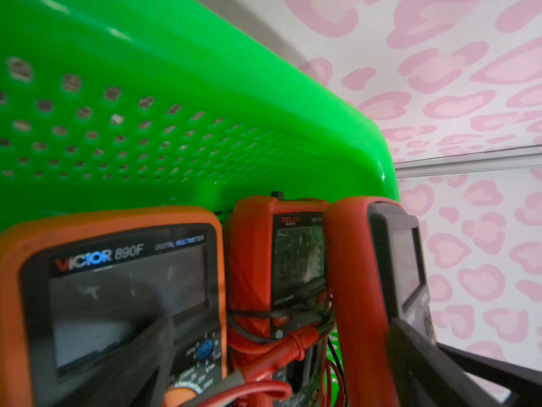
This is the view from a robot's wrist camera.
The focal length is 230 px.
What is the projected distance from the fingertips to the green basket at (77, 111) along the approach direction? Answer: 1.0 cm
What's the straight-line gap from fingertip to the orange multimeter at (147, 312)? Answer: 5.3 cm
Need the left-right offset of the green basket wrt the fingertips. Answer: 6.0 cm to the left
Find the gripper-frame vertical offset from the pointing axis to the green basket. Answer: 8.0 cm up
